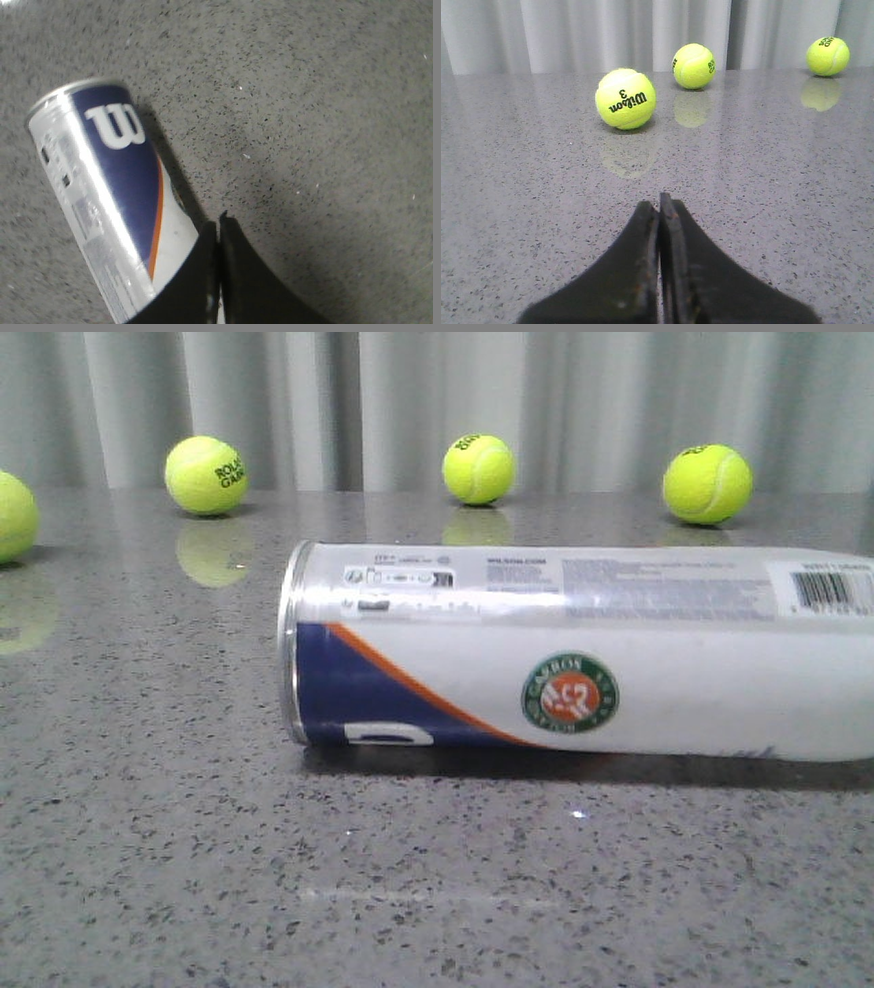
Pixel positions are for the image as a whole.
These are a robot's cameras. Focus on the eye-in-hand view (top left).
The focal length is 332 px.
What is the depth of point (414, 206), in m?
0.284
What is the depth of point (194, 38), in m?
0.298
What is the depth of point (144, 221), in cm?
18.9
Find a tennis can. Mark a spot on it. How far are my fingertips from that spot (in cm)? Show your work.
Where the fingertips would meet: pixel (223, 245), depth: about 11.7 cm
Tennis can: pixel (109, 196), depth: about 18.9 cm
Forward = object depth - fingertip depth = 18.9 - 11.7 = 7.2 cm
Right of the fingertips: about -6.2 cm
Down from the fingertips: about -0.8 cm
Distance = sqrt(forward^2 + right^2 + down^2) = sqrt(7.2^2 + (-6.2)^2 + (-0.8)^2) = 9.5 cm
